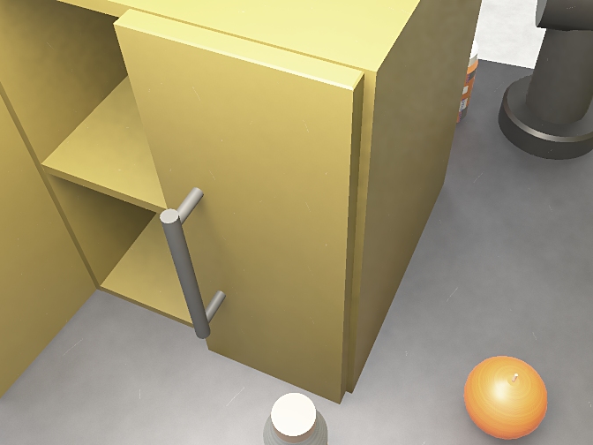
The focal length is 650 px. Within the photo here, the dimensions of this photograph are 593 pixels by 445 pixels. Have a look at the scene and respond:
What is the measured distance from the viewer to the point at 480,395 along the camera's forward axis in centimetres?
50.8

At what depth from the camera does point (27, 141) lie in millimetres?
486

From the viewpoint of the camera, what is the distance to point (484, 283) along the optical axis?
631mm

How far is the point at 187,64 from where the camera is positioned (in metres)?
0.33

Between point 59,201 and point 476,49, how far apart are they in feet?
1.50

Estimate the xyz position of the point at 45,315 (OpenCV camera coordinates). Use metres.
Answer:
(-0.221, 0.082, 0.584)

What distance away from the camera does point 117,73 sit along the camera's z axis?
0.56 meters

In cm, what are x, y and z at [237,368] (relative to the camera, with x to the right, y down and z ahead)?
(-5.2, 13.0, 58.4)

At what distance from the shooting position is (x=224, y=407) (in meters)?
0.56

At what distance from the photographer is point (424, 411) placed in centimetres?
55.2

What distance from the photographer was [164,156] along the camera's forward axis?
39.6 cm

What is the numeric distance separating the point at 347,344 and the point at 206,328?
106mm

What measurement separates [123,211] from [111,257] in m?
0.05

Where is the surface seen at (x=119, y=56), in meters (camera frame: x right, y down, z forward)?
(-0.147, -0.138, 0.549)

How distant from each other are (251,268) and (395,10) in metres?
0.20

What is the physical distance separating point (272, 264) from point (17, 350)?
0.27 m

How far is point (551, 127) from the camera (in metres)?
0.71

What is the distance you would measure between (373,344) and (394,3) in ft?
1.13
